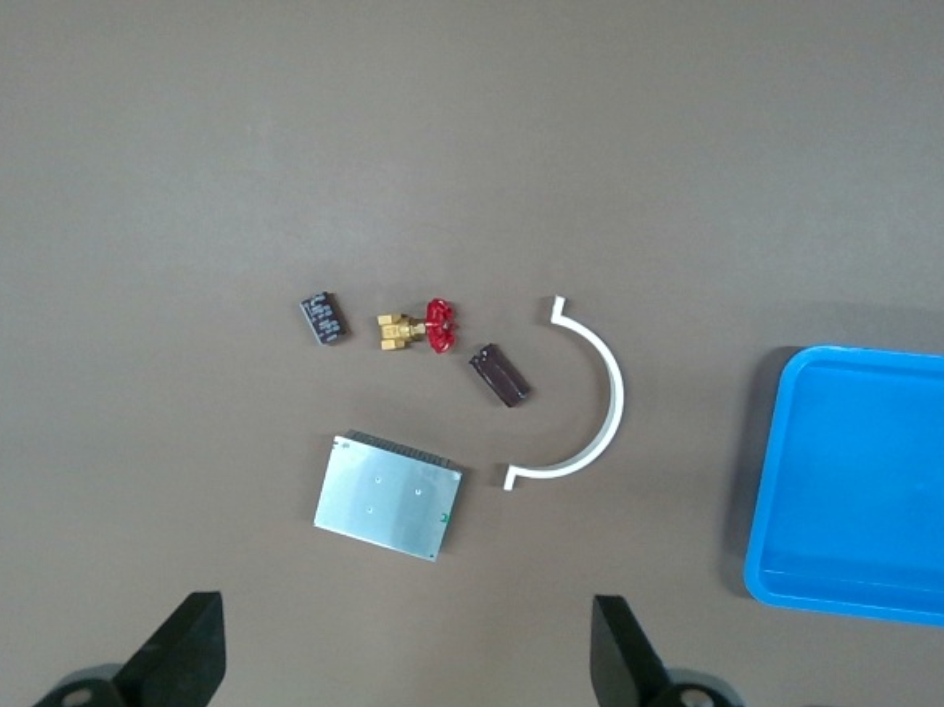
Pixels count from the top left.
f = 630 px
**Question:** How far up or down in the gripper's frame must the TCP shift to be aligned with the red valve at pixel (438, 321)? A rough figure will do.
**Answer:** 4 inches up

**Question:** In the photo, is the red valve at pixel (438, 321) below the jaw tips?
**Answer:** no

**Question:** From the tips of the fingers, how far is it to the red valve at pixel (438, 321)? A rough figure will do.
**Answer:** 17 inches

